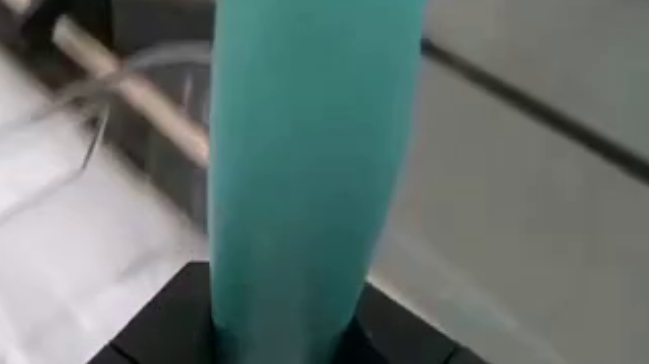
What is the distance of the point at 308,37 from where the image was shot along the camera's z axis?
0.061m

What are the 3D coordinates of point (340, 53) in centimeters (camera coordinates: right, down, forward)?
(0.1, -1.2, 6.2)

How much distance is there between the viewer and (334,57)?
0.203 ft

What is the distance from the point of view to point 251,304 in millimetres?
79

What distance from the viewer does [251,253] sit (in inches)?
2.91

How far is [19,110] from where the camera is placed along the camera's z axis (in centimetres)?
34.9

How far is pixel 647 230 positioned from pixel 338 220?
5.506 feet

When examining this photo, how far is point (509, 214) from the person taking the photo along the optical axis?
1.556m

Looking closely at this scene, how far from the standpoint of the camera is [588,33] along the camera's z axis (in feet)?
6.838

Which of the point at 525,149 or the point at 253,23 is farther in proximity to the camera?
the point at 525,149

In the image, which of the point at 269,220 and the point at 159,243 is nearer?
the point at 269,220

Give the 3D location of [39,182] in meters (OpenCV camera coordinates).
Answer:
(-0.146, 0.000, 0.321)

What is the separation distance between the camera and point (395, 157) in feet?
0.227

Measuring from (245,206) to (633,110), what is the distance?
1.984 m

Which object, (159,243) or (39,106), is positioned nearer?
(159,243)

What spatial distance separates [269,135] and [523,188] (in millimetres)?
1615

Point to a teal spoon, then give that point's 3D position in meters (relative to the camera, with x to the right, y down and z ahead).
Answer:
(316,236), at (-0.001, 0.006, 0.073)

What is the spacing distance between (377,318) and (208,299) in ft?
0.073
